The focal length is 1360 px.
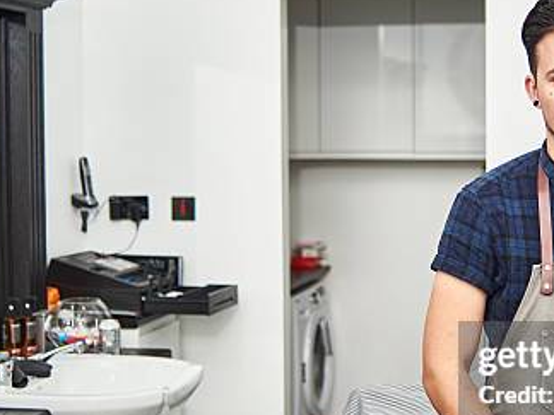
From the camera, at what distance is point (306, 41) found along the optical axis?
19.5ft

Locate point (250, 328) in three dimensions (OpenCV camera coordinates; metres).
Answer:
(-0.10, 0.44, 4.88)

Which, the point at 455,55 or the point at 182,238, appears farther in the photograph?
the point at 455,55

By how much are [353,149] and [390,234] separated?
60 centimetres

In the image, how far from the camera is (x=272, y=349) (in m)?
4.86

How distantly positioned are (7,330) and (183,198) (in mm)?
1058

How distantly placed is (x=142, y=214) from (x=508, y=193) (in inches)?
113

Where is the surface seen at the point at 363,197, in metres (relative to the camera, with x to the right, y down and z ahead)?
(0.41, -0.05, 6.38)

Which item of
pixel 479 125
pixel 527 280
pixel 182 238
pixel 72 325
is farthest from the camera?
pixel 479 125

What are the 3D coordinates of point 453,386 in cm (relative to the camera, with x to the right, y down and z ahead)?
(29, 29, 218)

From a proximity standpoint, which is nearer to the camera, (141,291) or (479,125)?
(141,291)

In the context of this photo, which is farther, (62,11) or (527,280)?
(62,11)

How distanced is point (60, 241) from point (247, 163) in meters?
0.71

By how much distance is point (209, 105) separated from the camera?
4873 mm

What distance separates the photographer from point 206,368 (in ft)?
16.2

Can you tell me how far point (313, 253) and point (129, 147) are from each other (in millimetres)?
1470

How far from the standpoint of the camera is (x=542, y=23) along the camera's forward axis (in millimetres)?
2200

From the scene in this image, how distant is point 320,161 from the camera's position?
6336mm

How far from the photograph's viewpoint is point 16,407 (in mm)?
3396

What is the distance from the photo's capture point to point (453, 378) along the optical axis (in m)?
2.18

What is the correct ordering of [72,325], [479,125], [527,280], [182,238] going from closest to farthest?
[527,280] → [72,325] → [182,238] → [479,125]

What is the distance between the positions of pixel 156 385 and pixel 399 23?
9.09 ft

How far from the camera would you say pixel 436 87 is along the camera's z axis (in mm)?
5861
